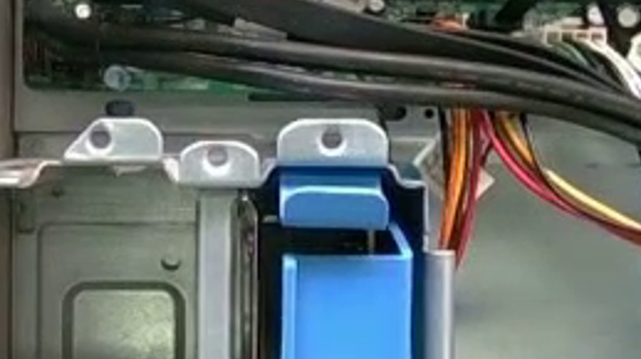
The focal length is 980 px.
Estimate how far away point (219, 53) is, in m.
0.23
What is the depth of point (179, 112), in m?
0.30
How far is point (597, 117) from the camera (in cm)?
23.7
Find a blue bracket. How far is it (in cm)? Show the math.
Location: (342, 300)
Endpoints: (283, 297), (412, 297)
Size in pixels = 412 − 283 = 129 px
True size ≈ 2.1 cm
Distance = focal length × true size / size in pixels = 980 × 2.1 / 129 = 16.0 cm
